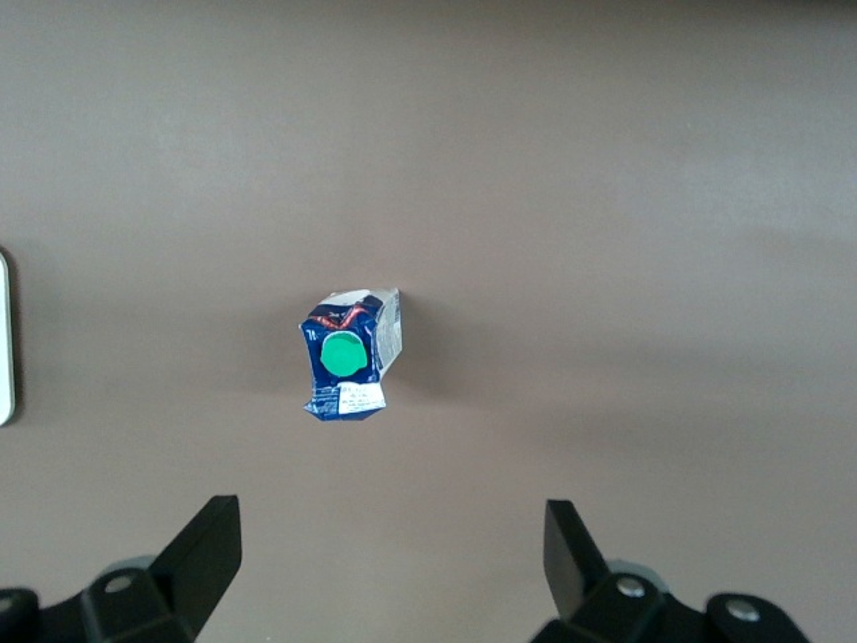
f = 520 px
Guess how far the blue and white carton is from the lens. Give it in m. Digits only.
0.379

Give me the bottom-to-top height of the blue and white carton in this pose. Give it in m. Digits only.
0.195

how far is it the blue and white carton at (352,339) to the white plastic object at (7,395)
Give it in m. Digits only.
0.491

